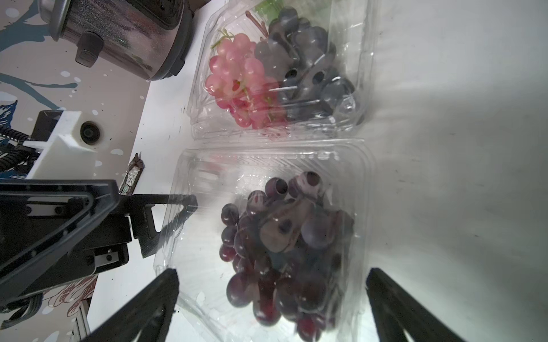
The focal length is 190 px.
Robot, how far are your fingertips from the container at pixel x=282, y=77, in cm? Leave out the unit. 13.7
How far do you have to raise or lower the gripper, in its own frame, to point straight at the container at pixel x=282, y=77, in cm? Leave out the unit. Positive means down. -8.0
